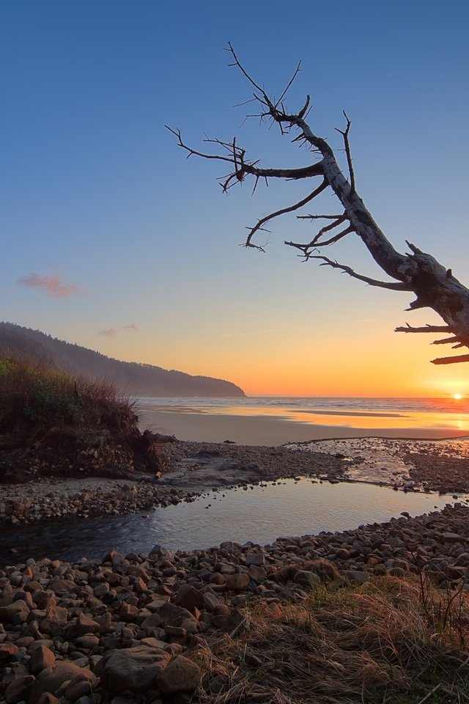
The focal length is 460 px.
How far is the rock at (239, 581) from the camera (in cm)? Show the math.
Endpoints: (225, 581), (250, 581)
Real size: about 32.1 cm
Size in pixels = 250 - 225 = 25 px
Distance = focal length * real size / size in pixels = 460 * 32.1 / 25 = 590.6 cm
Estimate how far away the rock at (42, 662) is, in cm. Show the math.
Endpoints: (29, 669), (54, 655)
Real size: about 23.9 cm
Size in pixels = sqrt((54 - 29)^2 + (669 - 655)^2) = 29 px
Distance = focal length * real size / size in pixels = 460 * 23.9 / 29 = 379.1 cm
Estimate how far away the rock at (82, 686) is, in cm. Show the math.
Endpoints: (65, 699), (94, 675)
Real size: about 26.3 cm
Size in pixels = sqrt((94 - 65)^2 + (699 - 675)^2) = 38 px
Distance = focal length * real size / size in pixels = 460 * 26.3 / 38 = 318.4 cm
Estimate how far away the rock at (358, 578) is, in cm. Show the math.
Endpoints: (345, 575), (369, 577)
Real size: about 31.8 cm
Size in pixels = sqrt((369 - 345)^2 + (577 - 575)^2) = 24 px
Distance = focal length * real size / size in pixels = 460 * 31.8 / 24 = 609.5 cm
